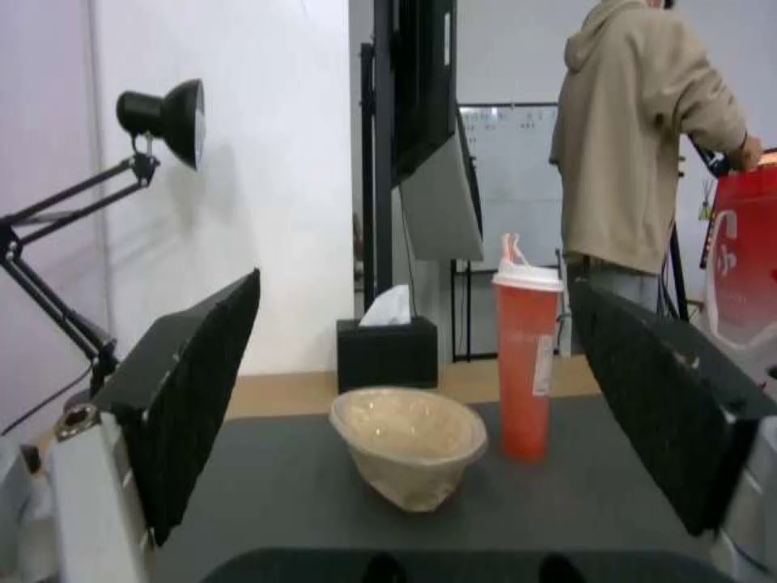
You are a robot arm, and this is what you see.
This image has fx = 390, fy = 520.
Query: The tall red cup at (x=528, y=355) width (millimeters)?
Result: 69mm
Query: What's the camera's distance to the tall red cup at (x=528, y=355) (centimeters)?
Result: 50.2cm
